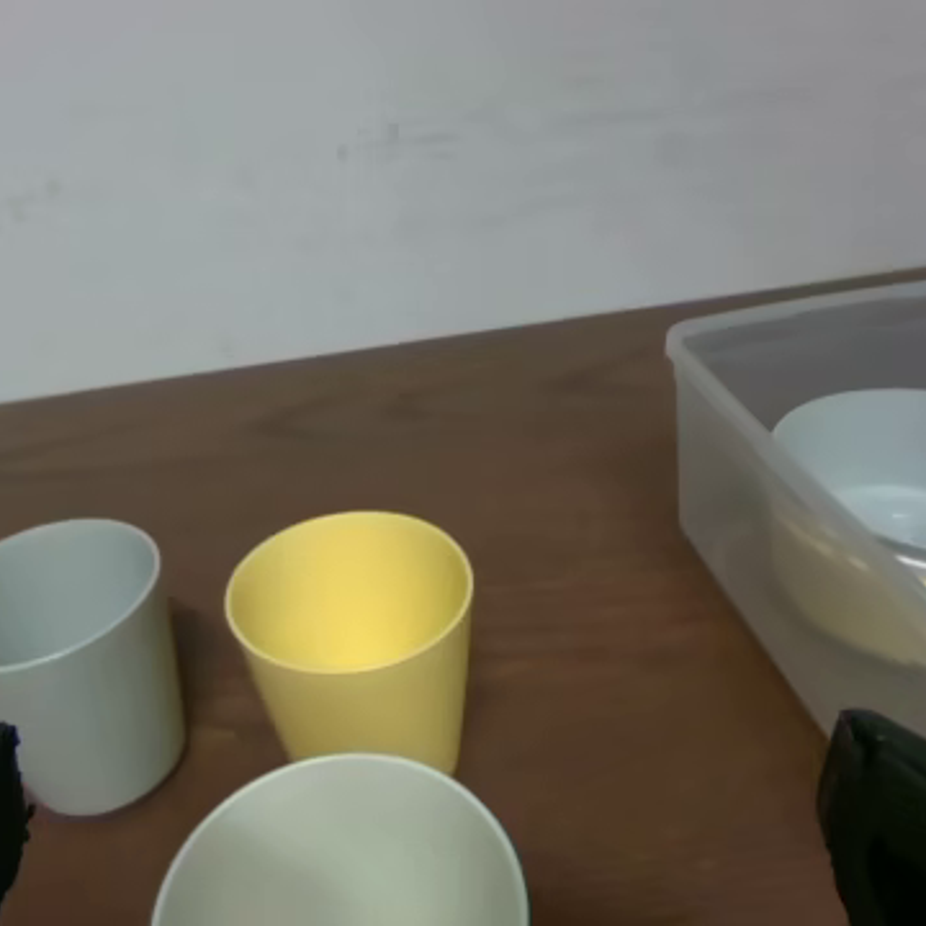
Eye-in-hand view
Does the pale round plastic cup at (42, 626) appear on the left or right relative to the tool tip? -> left
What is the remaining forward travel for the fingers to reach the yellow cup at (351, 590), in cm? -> 17.8 centimeters
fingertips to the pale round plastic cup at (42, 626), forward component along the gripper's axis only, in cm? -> 17.8 centimeters
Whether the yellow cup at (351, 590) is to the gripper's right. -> no
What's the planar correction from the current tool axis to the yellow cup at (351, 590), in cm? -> left by 1.9 centimeters and down by 10.0 centimeters
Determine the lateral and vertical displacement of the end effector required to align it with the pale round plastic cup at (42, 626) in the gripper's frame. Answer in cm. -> left by 13.3 centimeters and down by 11.6 centimeters
